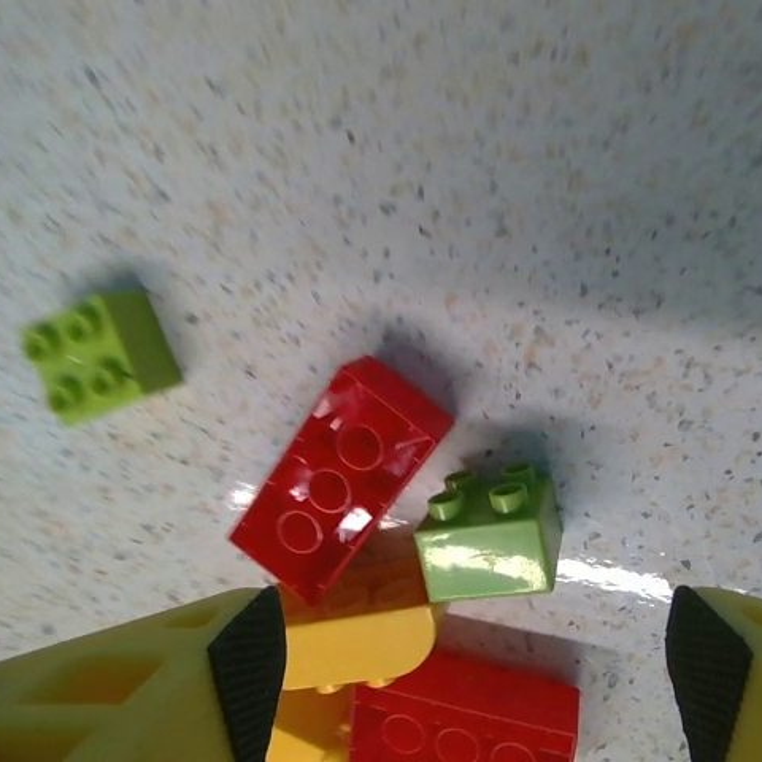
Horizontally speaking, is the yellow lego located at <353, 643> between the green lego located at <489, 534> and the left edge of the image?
yes
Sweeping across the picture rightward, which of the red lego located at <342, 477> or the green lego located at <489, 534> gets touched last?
the green lego
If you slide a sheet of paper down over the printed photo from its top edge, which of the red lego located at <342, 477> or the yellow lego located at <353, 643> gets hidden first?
the red lego
